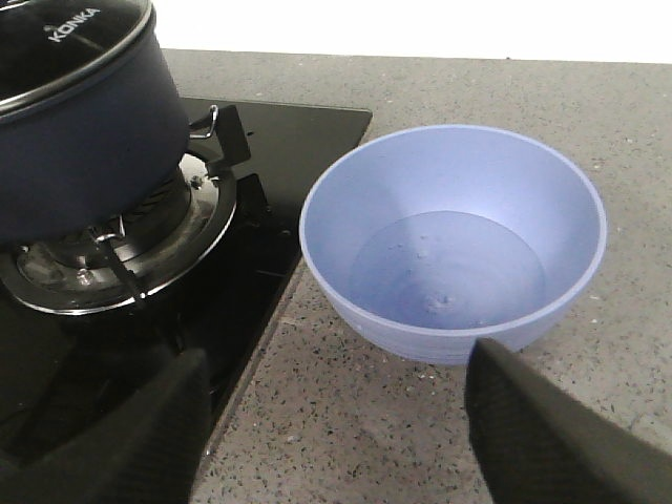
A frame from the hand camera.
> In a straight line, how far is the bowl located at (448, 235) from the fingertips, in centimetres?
Roughly 21.4 cm
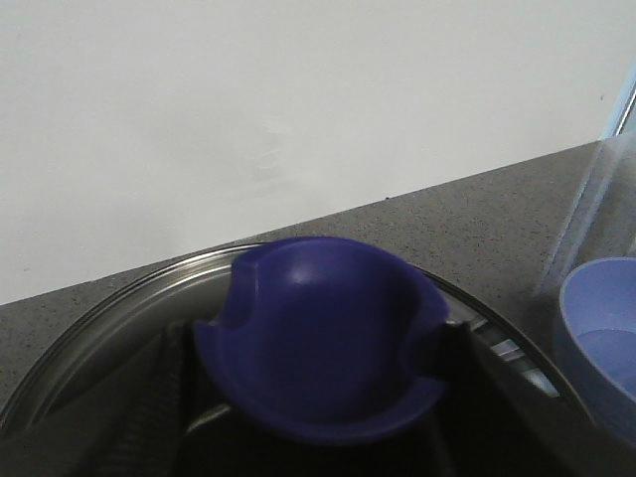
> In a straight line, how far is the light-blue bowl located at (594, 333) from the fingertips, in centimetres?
Roughly 30.9 cm
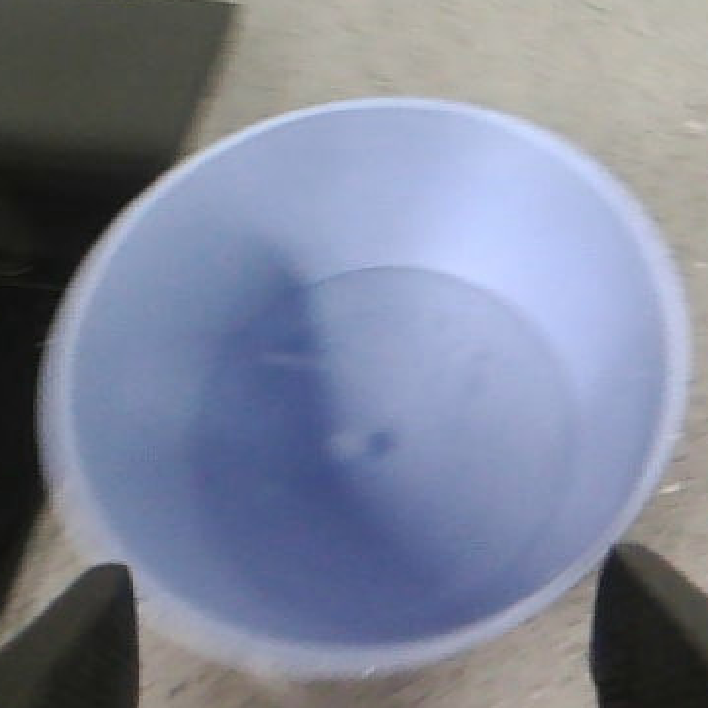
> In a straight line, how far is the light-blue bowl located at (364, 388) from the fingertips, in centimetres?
Roughly 17.1 cm
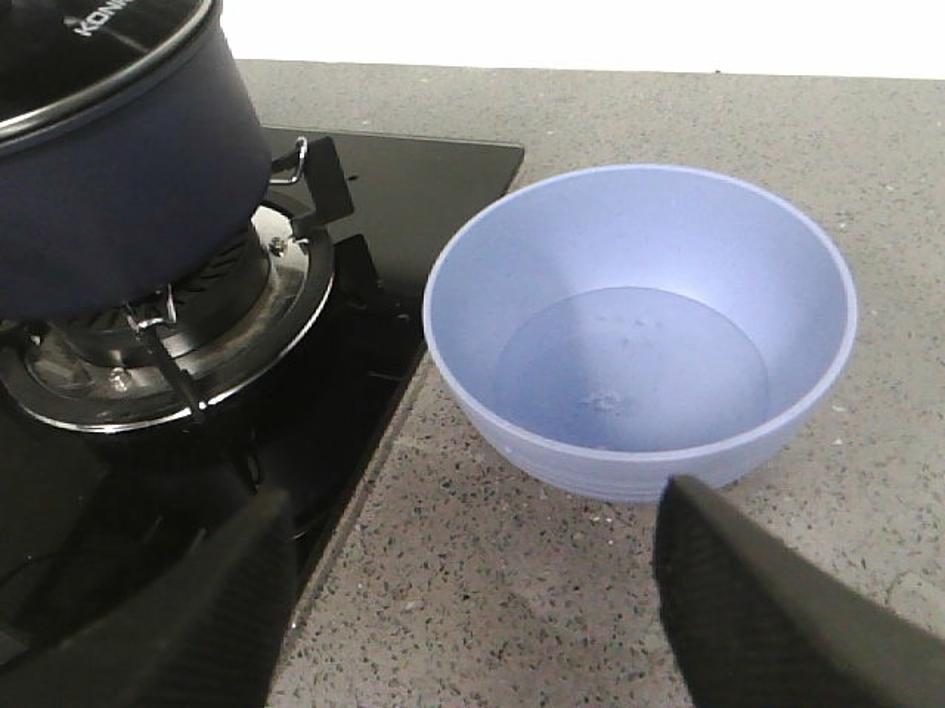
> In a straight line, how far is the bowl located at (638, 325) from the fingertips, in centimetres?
Roughly 21.4 cm
